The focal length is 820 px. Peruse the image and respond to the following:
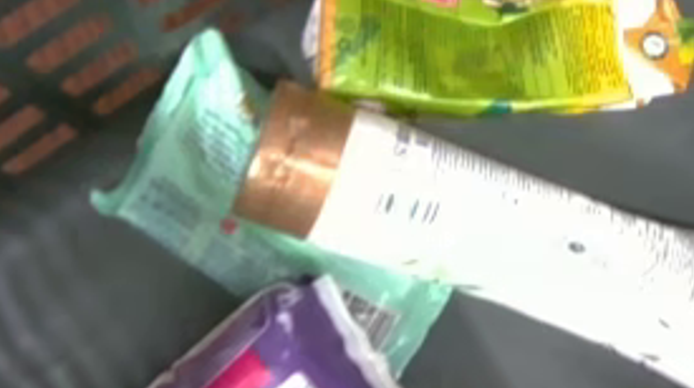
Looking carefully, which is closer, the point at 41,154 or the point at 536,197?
the point at 536,197

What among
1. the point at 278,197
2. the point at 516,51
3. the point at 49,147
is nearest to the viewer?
the point at 278,197

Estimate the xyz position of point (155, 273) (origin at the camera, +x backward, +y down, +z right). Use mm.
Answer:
(-331, 30, -71)

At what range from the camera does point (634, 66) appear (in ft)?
0.910

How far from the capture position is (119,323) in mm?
330

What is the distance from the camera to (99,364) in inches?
12.93

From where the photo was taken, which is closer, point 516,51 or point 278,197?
point 278,197

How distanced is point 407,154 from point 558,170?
3.54 inches

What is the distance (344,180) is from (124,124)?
113 millimetres

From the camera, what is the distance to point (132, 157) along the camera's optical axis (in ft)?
1.090

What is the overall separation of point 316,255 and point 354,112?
0.059 metres

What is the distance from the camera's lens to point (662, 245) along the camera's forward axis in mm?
280

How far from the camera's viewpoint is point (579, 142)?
12.83 inches

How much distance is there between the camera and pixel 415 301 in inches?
12.24

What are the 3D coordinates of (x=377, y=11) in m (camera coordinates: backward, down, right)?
(-0.281, -0.062, 0.011)

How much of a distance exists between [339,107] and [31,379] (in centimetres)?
16.1

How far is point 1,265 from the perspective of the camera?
33.5 cm

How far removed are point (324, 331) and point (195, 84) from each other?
109mm

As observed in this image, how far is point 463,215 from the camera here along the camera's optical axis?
0.868ft

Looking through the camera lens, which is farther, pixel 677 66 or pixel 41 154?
pixel 41 154

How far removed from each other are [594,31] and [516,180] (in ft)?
0.203

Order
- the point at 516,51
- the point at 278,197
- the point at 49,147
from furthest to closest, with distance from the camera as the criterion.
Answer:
the point at 49,147 > the point at 516,51 > the point at 278,197

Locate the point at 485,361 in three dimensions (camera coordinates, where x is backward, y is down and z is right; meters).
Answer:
(-0.318, 0.066, 0.055)
